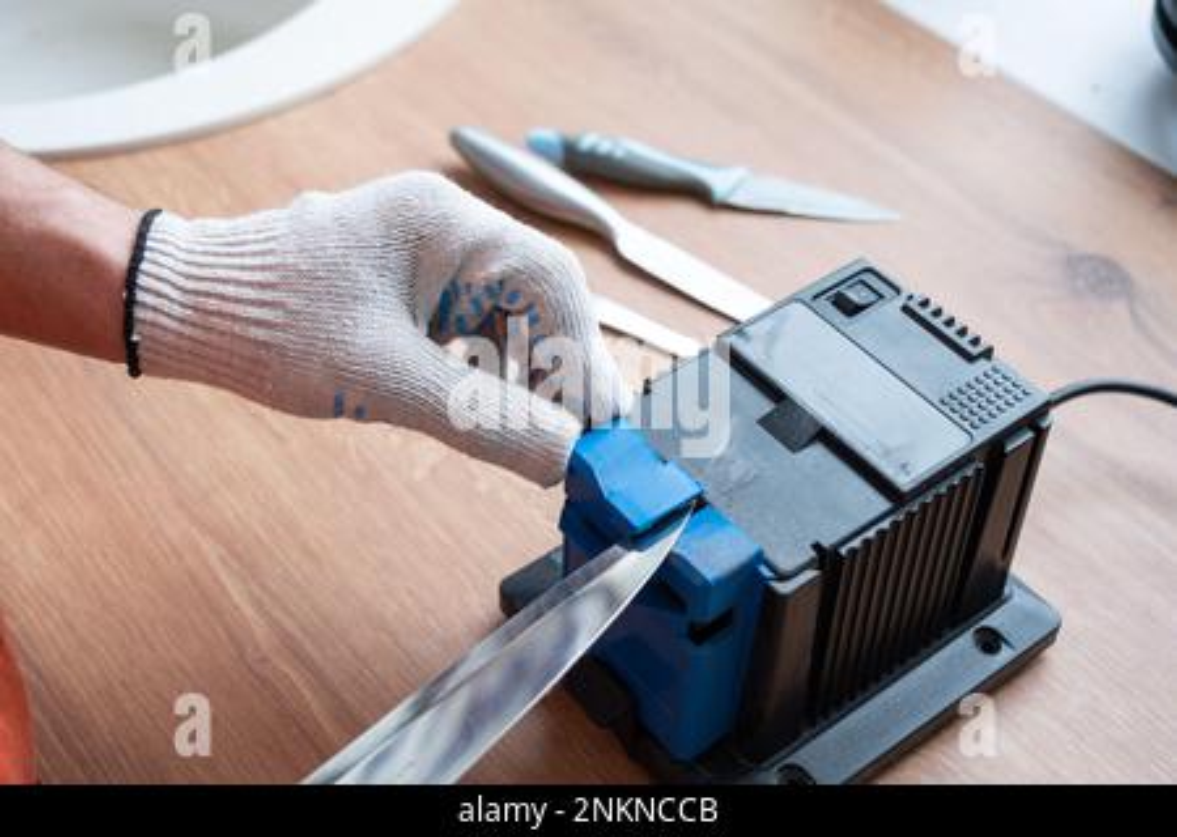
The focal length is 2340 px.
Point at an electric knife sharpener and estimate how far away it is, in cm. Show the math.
Location: (809, 540)
Opposite edges: (647, 765), (966, 330)
Apparent span = √((966 - 647)² + (765 - 330)²) = 539 px
True span ≈ 20.3 cm
Depth = focal length × true span / apparent span = 2340 × 20.3 / 539 = 88.1 cm
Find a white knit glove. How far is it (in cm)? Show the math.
Location: (380, 315)
Opposite edges: (139, 273), (615, 367)
Apparent span = √((615 - 139)² + (367 - 273)²) = 485 px
True span ≈ 18.4 cm
Depth = focal length × true span / apparent span = 2340 × 18.4 / 485 = 88.8 cm
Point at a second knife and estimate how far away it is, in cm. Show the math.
Location: (602, 223)
Opposite edges: (451, 134), (759, 312)
Apparent span = √((759 - 451)² + (312 - 134)²) = 356 px
True span ≈ 16.5 cm
Depth = focal length × true span / apparent span = 2340 × 16.5 / 356 = 108.5 cm
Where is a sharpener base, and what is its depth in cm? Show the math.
Location: (840, 733)
Opposite edges: (584, 707), (1055, 634)
Apparent span = √((1055 - 584)² + (707 - 634)²) = 477 px
True span ≈ 18.8 cm
Depth = focal length × true span / apparent span = 2340 × 18.8 / 477 = 92.2 cm
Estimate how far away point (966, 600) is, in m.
0.94
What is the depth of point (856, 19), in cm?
122.2
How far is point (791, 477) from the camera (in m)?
0.86
